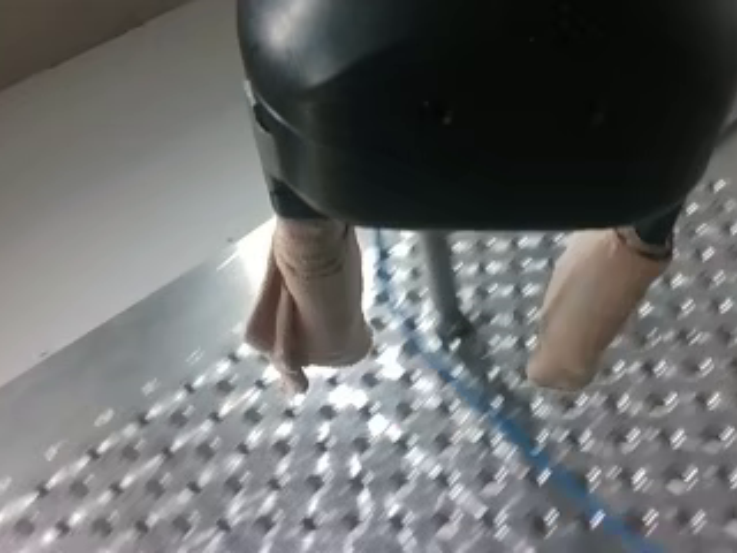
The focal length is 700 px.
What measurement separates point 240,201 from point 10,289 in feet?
0.372

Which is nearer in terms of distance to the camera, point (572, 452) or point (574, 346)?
point (574, 346)

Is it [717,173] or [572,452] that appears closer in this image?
[572,452]

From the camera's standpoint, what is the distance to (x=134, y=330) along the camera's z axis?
303mm

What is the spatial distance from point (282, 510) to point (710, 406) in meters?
0.143

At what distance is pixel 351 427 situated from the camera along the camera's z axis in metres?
0.244

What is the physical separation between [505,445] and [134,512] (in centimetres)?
12.5

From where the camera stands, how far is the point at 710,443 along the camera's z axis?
0.211 m

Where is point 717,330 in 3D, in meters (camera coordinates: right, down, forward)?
(0.124, 0.019, 0.242)

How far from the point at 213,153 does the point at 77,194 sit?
0.246 feet

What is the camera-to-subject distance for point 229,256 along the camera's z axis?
1.072ft

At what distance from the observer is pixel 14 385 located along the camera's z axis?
294mm

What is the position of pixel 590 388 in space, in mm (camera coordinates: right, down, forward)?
(76, 38, 235)

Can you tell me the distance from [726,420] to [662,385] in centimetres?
2.3

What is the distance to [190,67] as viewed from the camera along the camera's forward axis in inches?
18.89

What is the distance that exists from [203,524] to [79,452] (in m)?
0.063

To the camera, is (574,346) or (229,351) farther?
(229,351)

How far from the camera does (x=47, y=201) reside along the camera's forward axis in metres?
0.393

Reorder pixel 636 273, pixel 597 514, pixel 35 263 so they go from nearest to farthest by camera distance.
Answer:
1. pixel 636 273
2. pixel 597 514
3. pixel 35 263

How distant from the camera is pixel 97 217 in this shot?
37.2 cm

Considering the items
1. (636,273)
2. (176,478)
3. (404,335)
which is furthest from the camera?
(404,335)

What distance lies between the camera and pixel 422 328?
0.271 metres

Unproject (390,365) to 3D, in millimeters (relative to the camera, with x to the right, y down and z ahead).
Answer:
(8, 33, 261)
